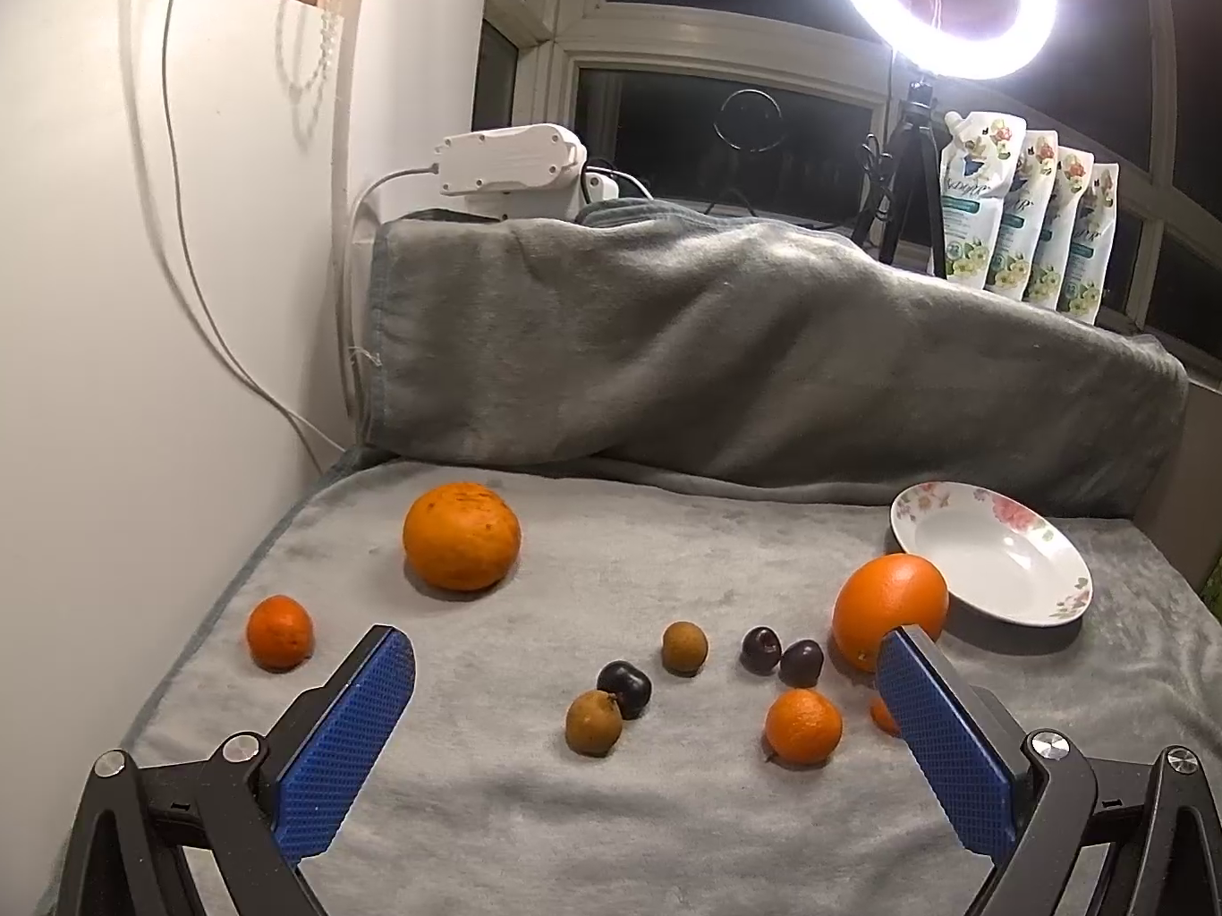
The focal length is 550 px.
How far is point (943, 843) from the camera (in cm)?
18.1
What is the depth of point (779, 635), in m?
0.308
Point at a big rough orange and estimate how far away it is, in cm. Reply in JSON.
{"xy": [461, 537], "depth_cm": 29.8}
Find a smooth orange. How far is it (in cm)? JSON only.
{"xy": [889, 607], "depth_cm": 26.5}
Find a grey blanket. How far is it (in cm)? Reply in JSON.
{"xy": [657, 859], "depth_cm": 18.2}
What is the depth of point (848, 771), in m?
0.224
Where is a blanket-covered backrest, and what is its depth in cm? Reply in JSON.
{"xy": [747, 358], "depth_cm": 40.0}
